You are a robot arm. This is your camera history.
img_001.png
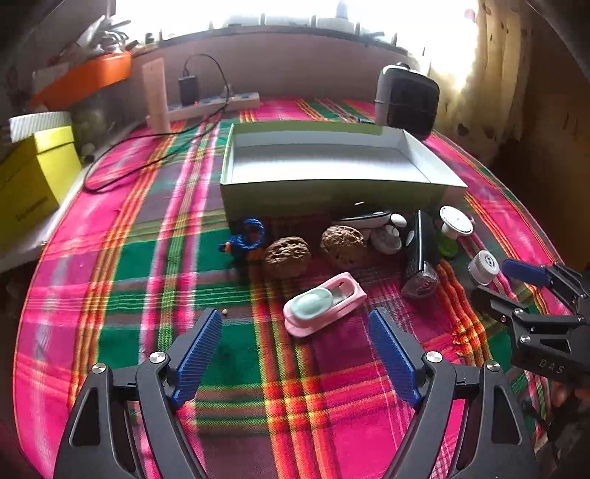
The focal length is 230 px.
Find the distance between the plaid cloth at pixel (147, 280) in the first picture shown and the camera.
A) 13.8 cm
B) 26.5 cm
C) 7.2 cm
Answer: A
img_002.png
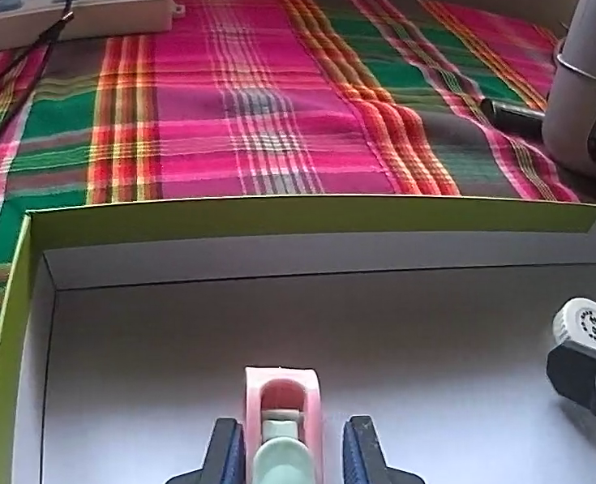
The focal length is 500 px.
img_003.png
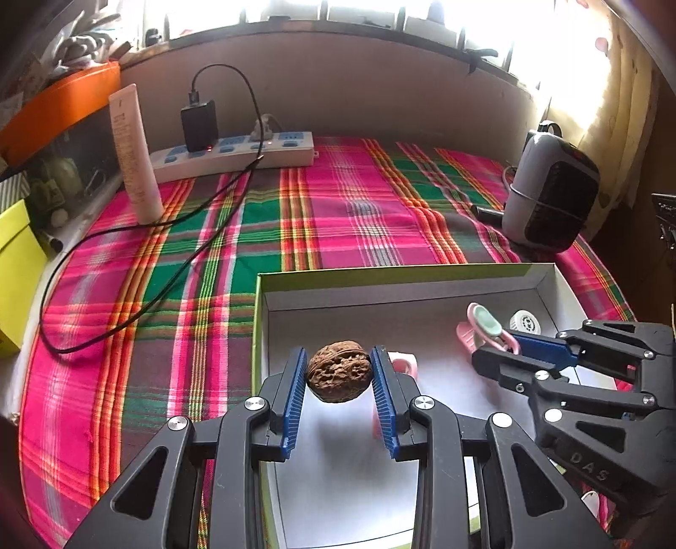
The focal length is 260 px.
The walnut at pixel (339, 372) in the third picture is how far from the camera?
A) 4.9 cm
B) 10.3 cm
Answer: B
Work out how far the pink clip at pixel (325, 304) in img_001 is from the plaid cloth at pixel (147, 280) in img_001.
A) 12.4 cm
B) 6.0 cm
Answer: A
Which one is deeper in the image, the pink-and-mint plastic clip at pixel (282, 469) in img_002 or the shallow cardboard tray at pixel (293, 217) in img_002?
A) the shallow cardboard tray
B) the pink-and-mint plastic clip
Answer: A
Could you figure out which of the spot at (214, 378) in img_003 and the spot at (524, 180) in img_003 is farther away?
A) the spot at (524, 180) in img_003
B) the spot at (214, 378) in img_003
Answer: A
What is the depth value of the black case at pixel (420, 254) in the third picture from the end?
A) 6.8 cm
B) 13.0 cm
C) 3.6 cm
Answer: B
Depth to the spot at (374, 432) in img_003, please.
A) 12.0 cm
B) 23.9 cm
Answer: A
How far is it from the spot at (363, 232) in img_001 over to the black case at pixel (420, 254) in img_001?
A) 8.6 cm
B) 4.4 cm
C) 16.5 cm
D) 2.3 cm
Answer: B
